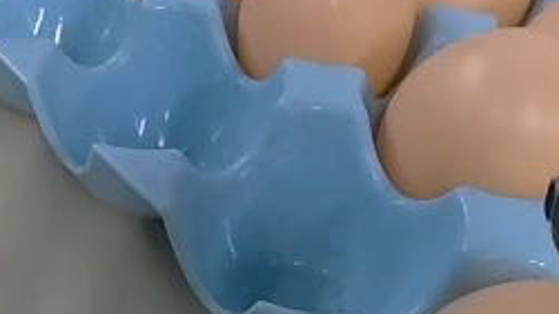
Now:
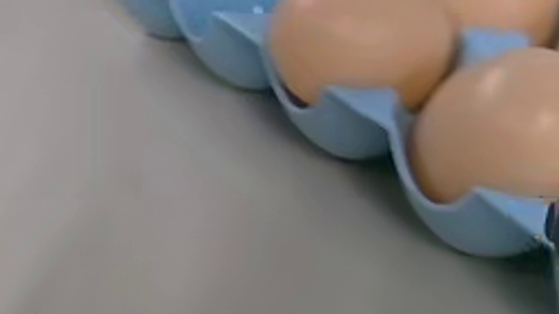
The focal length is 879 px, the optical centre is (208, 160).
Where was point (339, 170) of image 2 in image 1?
[141, 230]
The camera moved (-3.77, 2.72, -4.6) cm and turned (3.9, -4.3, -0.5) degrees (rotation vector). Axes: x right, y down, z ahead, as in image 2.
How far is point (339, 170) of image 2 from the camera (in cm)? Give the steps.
Same point in image 1: (141, 230)
Lens distortion: small
With the camera's turn undone = (141, 230) rotated by (-3.9, 4.3, 0.5) degrees = (206, 290)
Shift in x = 206 - 339 = -133 px
Pixels from centre = 206 - 208 = -2 px
Depth = (focal length * move right - pixels from centre * move ahead) / shift = (879 * (-3.77) - (-2) * (-4.6)) / (-133) = (-3313.83 - 9.2) / (-133) = -3323.03 / (-133) = 25.0 cm
